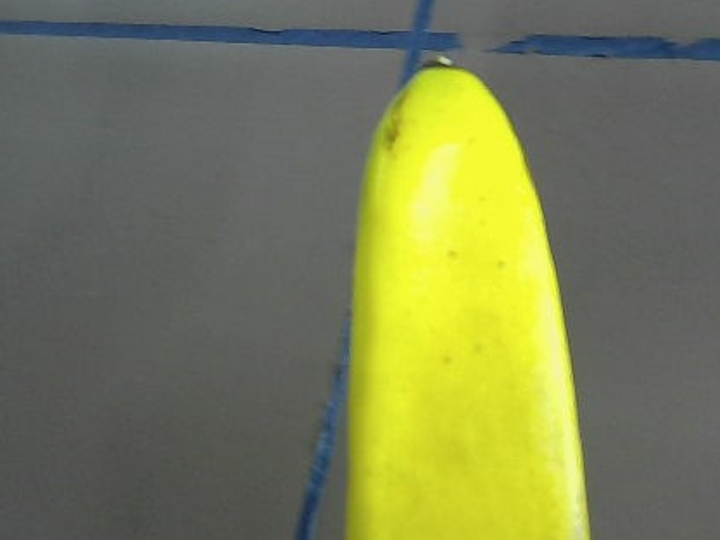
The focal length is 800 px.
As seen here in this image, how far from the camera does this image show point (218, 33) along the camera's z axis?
0.48 m

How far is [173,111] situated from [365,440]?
40.5 cm

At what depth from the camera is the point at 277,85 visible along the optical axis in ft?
1.49

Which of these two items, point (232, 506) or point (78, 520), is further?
point (78, 520)

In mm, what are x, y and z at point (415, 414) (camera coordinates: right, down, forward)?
(8, 22, 120)

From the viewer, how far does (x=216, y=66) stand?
18.91 inches

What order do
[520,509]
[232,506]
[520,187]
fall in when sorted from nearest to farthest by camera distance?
[520,509] < [520,187] < [232,506]

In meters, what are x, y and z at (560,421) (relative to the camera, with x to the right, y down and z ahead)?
(0.030, 0.023, 0.122)

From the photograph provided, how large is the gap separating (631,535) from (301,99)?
0.904 ft

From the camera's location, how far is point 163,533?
441 millimetres

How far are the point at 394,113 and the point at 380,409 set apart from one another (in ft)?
0.18

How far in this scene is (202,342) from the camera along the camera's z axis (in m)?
0.45

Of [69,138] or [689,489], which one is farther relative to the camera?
[69,138]

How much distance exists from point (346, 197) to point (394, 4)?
4.27 inches

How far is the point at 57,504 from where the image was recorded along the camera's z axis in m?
0.48

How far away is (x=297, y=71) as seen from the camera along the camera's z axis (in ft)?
1.47

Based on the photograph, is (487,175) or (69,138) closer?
(487,175)

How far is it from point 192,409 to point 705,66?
1.022 feet

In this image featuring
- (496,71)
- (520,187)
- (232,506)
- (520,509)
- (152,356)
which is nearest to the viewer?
(520,509)

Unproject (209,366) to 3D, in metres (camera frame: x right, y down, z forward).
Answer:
(-0.082, 0.053, 0.444)

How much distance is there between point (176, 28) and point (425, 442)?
0.44 metres

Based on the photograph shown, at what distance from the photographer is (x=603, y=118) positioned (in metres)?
0.36

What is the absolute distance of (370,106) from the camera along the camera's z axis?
0.42m
